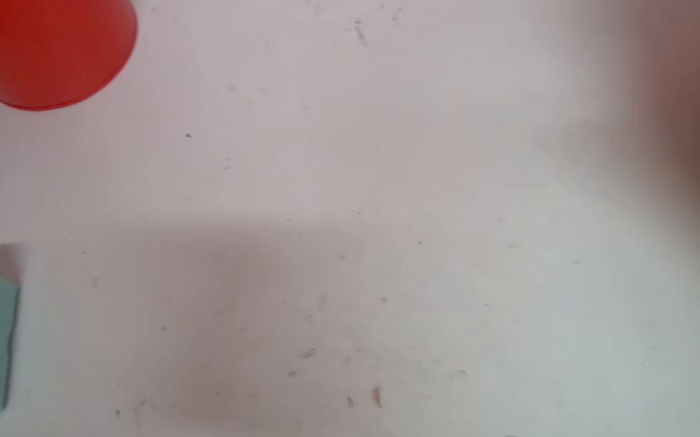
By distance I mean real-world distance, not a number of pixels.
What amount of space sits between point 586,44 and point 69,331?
1.076 ft

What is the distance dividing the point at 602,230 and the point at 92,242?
0.26 metres

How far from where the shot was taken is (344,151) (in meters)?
0.25

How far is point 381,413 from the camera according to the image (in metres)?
0.20

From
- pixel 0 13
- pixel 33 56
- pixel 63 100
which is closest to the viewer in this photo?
pixel 0 13

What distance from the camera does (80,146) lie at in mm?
236

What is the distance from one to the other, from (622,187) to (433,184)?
0.10 metres

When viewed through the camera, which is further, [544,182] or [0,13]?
[544,182]

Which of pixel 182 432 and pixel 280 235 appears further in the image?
pixel 280 235

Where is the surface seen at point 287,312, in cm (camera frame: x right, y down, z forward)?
(-3.2, 4.3, 21.3)

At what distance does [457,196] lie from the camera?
24.5cm

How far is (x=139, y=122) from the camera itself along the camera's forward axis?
24.5 cm

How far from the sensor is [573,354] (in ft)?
0.72

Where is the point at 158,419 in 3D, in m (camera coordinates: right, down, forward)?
(-0.088, 0.086, 0.189)

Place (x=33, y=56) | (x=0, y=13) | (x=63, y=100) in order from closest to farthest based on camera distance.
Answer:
(x=0, y=13)
(x=33, y=56)
(x=63, y=100)

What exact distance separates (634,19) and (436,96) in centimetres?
13.4

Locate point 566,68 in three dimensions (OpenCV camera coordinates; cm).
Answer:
(12.3, -8.2, 28.2)

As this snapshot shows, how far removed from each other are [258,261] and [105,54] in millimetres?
150

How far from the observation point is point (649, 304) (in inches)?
9.13

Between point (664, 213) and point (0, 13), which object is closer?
point (0, 13)

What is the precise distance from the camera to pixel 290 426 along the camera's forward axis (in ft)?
0.64

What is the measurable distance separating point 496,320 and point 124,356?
178 millimetres

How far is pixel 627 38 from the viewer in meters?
0.29
